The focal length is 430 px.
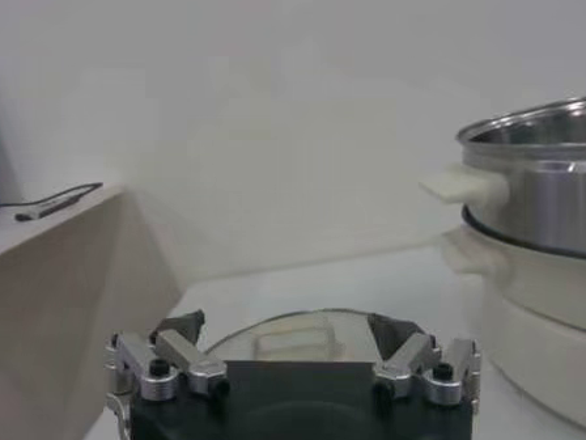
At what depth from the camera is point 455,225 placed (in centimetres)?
72.2

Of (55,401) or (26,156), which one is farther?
(55,401)

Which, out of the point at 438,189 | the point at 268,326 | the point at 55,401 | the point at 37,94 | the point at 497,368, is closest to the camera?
the point at 438,189

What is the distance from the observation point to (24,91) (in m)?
0.72

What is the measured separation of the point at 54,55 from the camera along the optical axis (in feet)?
2.31

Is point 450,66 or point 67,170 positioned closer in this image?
point 450,66

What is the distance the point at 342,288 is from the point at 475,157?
336mm

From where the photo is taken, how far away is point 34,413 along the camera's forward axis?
88.6 cm

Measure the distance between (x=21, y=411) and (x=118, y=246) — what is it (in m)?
0.46

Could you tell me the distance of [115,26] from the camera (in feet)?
2.25

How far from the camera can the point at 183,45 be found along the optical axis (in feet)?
2.25

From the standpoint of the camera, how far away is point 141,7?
67.7 centimetres

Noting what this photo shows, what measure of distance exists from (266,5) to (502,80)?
0.38m

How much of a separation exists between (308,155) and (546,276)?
18.04 inches

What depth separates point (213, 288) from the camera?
2.391 ft

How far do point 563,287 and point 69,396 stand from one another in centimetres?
91.6

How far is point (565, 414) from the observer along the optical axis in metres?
0.33

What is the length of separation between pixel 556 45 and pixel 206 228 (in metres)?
0.62

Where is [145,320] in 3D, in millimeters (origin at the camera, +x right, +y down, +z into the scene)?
(-283, 191, 813)

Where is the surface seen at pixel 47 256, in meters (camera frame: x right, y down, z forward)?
(-0.467, 0.068, 0.793)

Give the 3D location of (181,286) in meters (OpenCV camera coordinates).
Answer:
(-0.208, 0.122, 0.789)

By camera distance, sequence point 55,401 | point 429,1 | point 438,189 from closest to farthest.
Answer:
point 438,189 < point 429,1 < point 55,401
